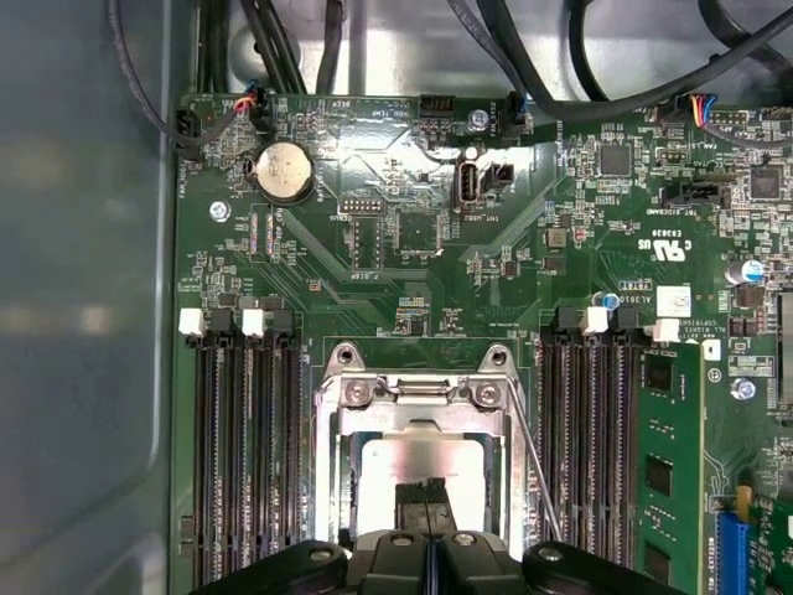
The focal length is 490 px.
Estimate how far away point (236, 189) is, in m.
0.179
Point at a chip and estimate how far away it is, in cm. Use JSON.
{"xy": [657, 470], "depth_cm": 16.3}
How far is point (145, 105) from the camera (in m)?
0.147
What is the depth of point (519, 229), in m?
0.181
